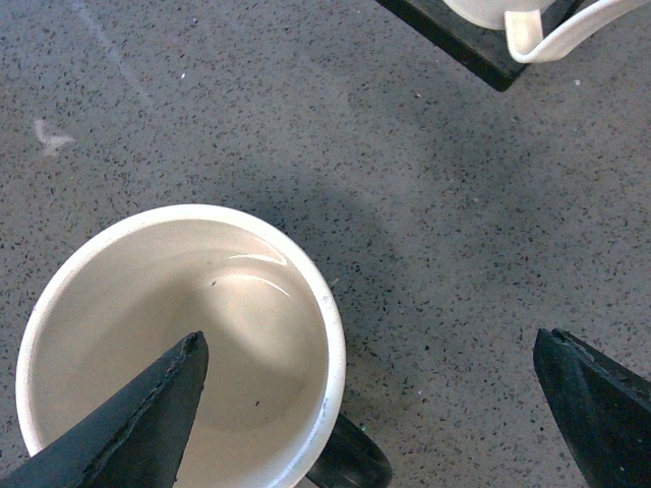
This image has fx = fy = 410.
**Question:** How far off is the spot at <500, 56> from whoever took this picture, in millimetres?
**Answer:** About 246 mm.

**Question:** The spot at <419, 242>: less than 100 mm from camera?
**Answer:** No.

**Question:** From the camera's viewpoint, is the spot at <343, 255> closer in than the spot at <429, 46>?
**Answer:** Yes.

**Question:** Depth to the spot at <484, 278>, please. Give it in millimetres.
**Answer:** Around 219 mm.

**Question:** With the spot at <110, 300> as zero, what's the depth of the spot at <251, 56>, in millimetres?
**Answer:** 103 mm behind.

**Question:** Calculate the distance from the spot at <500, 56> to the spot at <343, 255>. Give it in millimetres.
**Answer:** Estimated: 159 mm.

